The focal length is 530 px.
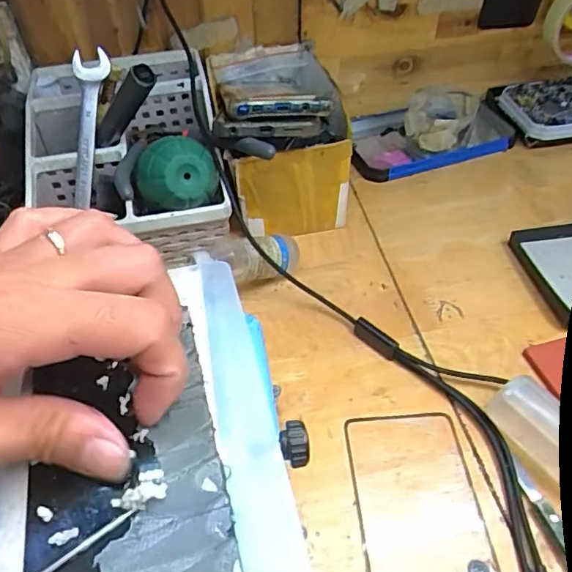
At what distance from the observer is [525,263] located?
432 millimetres

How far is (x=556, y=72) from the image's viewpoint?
0.543m

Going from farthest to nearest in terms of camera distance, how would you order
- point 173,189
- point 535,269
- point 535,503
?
point 535,269 > point 173,189 > point 535,503

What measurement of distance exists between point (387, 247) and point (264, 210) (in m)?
0.111

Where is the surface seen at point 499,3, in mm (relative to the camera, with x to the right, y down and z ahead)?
(199, -264, 493)

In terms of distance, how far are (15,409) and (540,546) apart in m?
0.280

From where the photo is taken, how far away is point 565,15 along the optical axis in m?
0.484

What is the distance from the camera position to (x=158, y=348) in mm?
189

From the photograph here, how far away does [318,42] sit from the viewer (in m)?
0.518

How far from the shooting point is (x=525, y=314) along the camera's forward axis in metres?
0.402

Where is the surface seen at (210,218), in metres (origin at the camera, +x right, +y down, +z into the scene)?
(-0.056, -0.050, 0.393)

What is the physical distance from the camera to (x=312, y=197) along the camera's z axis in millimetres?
444

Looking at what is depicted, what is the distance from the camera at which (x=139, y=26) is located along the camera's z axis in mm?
482

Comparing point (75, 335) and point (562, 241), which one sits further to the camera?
point (562, 241)

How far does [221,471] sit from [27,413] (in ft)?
0.234

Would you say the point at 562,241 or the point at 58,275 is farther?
the point at 562,241

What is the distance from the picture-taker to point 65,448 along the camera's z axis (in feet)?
0.612

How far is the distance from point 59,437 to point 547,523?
26.4 centimetres

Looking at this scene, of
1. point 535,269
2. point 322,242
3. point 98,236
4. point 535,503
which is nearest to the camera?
point 98,236

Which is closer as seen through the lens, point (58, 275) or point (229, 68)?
point (58, 275)

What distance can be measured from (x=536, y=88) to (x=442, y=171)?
13.5 centimetres

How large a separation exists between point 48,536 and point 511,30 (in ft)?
1.830

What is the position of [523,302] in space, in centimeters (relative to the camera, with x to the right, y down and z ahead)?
(18.1, 1.3, 40.9)
